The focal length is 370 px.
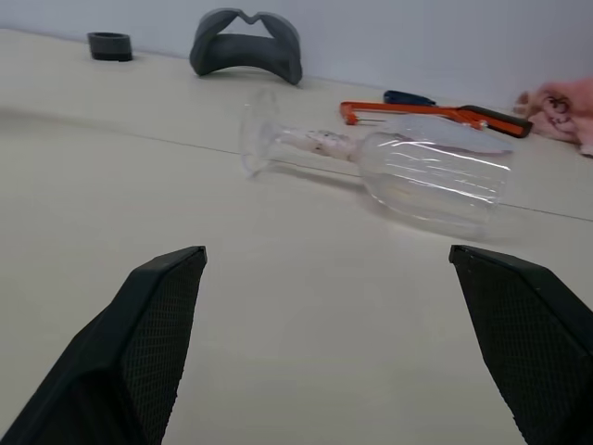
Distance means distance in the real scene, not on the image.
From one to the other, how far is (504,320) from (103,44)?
651 mm

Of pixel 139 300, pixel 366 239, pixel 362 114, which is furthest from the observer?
pixel 362 114

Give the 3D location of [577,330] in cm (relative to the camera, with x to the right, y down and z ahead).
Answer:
(4.8, 1.8, 6.0)

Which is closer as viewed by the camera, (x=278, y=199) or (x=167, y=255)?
(x=167, y=255)

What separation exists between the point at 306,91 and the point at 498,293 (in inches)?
20.04

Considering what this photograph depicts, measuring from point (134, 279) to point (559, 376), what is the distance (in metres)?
0.08

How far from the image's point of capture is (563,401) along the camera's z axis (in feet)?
0.20

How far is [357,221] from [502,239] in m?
0.11

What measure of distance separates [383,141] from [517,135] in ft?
1.18

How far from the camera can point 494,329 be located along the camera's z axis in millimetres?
82

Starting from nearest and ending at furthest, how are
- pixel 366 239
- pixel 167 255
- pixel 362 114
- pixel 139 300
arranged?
pixel 139 300 < pixel 167 255 < pixel 366 239 < pixel 362 114

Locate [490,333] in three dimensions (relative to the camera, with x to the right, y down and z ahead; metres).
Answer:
(0.045, 0.025, 0.083)

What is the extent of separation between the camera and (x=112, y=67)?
1.762 ft

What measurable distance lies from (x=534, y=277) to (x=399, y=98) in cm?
50.4

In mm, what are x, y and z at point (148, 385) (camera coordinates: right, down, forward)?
(-26, 29, 64)

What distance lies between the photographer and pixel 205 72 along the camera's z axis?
1.784ft

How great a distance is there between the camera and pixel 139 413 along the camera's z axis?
0.06 m

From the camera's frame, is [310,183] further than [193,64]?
No

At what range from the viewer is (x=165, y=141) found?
1.080ft

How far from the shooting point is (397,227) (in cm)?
25.0

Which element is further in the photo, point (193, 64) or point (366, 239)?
point (193, 64)

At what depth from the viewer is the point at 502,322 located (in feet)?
0.26

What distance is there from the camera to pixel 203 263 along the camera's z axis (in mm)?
100
